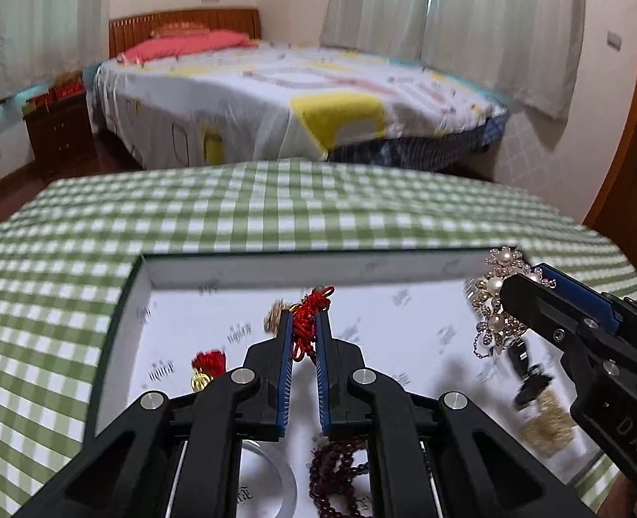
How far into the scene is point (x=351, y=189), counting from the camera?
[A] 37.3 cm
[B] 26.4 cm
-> A
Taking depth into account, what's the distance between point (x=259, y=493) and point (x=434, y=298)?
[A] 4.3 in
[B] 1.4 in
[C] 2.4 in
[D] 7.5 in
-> D
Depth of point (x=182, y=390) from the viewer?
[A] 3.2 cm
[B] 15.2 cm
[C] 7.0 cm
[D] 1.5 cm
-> B
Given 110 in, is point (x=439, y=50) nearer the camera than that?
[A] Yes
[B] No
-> A
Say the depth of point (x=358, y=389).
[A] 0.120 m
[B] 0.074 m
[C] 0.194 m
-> B
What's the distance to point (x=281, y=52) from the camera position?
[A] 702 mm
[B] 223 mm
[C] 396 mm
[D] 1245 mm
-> D
